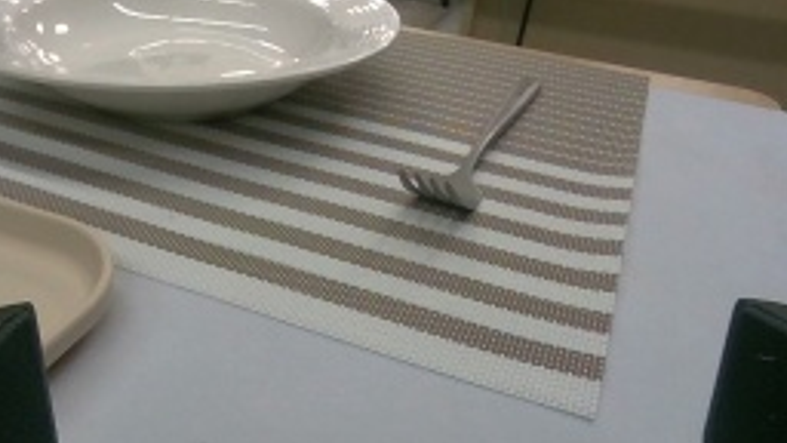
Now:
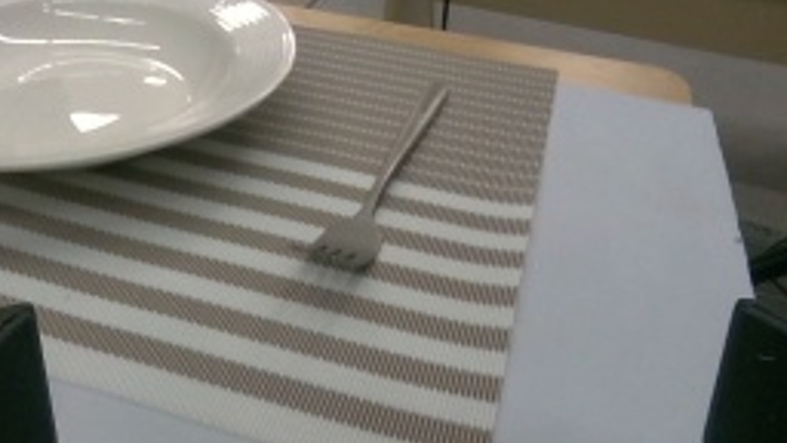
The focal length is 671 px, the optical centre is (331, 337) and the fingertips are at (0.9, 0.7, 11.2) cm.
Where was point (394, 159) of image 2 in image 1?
[489, 133]
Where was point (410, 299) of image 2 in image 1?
[511, 244]
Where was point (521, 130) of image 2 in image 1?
[615, 120]
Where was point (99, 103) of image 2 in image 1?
[207, 67]
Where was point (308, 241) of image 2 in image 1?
[407, 191]
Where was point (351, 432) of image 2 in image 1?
[458, 347]
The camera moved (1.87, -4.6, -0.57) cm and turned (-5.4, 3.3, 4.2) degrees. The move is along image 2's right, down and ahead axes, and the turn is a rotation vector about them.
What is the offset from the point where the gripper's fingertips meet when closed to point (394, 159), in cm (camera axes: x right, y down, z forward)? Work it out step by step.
Same point in image 1: (489, 133)
Lens distortion: small
Without the rotation = (489, 133) rotated by (5.4, -3.3, -4.2) degrees = (435, 54)
Shift in y = 54 - 159 = -105 px
Pixels from centre = 54 - 337 = -283 px
Depth = (focal length × move down - pixels from centre × move ahead) / shift = (671 × (-4.6) - (-283) × (-0.57)) / (-105) = (-3086.6 - 161.31) / (-105) = -3247.91 / (-105) = 30.9 cm
Right of the camera = (x - centre x) × depth / focal length = (394 - 331) × 30.9 / 671 = 2.9 cm
Down from the camera = (y - centre y) × depth / focal length = (159 - 337) × 30.9 / 671 = -8.2 cm
From the fingertips = (right, down, depth) - fingertips = (2.9, -8.2, 30.9) - (0.9, 0.7, 11.2) = (2.0, -8.9, 19.7) cm
Between the fingers? no
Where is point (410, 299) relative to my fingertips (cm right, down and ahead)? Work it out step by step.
Same point in image 1: (511, 244)
Lens distortion: small
Without the rotation = (511, 244) rotated by (5.4, -3.3, -4.2) degrees = (463, 169)
Shift in y = 169 - 299 = -130 px
Pixels from centre = 169 - 337 = -168 px
Depth = (focal length × move down - pixels from centre × move ahead) / shift = (671 × (-4.6) - (-168) × (-0.57)) / (-130) = (-3086.6 - 95.76) / (-130) = -3182.36 / (-130) = 24.5 cm
Right of the camera = (x - centre x) × depth / focal length = (410 - 331) × 24.5 / 671 = 2.9 cm
Down from the camera = (y - centre y) × depth / focal length = (299 - 337) × 24.5 / 671 = -1.4 cm
From the fingertips = (right, down, depth) - fingertips = (2.9, -1.4, 24.5) - (0.9, 0.7, 11.2) = (2.0, -2.1, 13.3) cm
Between the fingers? no
